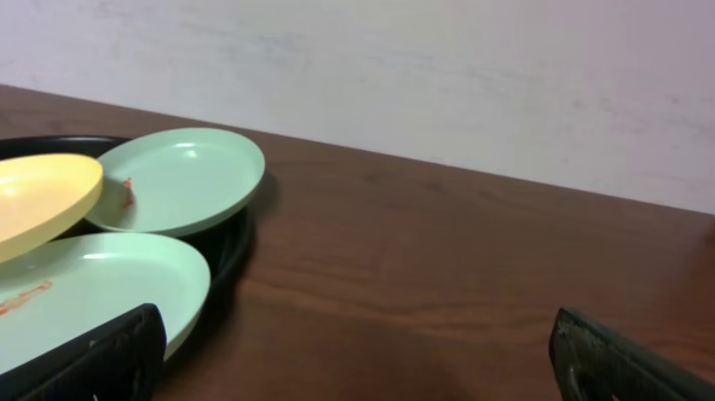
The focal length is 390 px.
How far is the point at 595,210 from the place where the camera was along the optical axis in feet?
1.76

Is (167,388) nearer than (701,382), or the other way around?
(701,382)

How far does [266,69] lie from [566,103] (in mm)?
417

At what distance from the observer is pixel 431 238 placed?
1.397 ft

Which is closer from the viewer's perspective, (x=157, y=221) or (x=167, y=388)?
(x=167, y=388)

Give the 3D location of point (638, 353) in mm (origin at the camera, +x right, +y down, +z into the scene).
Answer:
(50, 27, 71)

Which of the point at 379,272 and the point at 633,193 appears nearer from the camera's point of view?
the point at 379,272

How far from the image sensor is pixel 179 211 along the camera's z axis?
0.38 m

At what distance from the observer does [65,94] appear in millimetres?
644

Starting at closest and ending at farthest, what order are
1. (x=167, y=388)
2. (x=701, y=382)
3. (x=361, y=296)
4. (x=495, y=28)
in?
1. (x=701, y=382)
2. (x=167, y=388)
3. (x=361, y=296)
4. (x=495, y=28)

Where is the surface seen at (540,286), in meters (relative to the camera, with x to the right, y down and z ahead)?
(0.178, 0.084, 0.384)

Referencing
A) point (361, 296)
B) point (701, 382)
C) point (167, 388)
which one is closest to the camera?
point (701, 382)

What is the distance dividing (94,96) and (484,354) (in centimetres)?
69.8

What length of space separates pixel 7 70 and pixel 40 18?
0.430 feet

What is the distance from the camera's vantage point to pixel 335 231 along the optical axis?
1.354 ft

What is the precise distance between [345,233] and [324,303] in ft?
0.33

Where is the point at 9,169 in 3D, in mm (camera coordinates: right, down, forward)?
(-337, -30, 371)

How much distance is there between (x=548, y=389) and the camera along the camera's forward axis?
0.28 metres

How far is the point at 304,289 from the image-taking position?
0.33m

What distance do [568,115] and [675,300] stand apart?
25.3cm

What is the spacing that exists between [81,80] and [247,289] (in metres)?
0.55

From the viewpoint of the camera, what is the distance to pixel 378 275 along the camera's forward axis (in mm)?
363

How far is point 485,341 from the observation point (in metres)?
0.32
